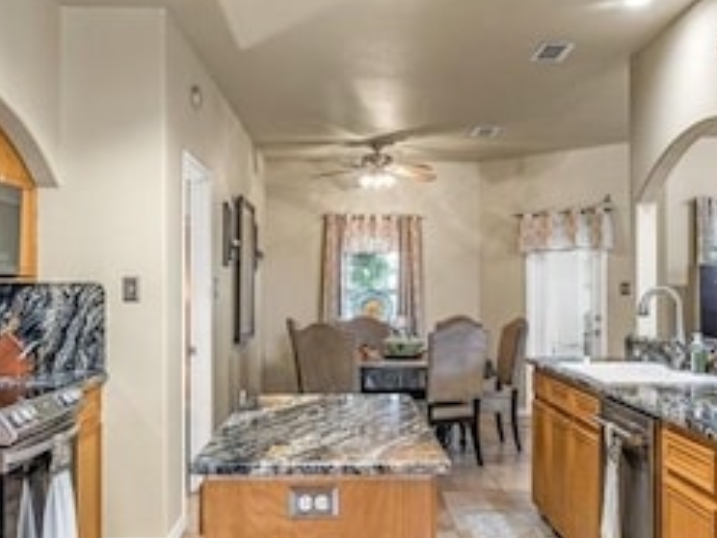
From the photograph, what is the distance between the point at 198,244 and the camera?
5.07 m

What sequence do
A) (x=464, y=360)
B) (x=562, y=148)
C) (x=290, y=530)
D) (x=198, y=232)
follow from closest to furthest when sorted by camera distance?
(x=290, y=530) < (x=198, y=232) < (x=464, y=360) < (x=562, y=148)

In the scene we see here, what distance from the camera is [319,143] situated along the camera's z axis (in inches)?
301

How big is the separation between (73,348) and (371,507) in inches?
97.0

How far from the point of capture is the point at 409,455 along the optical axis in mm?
1964

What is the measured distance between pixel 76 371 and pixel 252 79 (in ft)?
7.60

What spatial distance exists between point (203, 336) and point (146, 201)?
143 cm

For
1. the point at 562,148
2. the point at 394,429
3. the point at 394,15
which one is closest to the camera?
the point at 394,429

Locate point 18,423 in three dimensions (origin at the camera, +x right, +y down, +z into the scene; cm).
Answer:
(-116, 53, 287)

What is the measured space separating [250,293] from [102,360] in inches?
122

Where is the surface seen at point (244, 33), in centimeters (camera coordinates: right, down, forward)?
(-60, -124, 444)

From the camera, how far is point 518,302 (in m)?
8.64

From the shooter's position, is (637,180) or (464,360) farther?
(464,360)

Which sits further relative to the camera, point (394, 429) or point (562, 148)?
point (562, 148)

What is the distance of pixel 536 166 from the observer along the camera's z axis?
851cm

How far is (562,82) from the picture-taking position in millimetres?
5509

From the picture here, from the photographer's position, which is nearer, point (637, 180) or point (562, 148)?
point (637, 180)

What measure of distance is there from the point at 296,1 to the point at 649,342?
255 centimetres

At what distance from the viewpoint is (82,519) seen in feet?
12.0

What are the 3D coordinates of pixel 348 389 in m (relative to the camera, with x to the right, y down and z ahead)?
(-0.08, 0.89, 6.24)

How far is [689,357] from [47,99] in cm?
323

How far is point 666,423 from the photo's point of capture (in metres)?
2.73

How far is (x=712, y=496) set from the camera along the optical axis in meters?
2.39
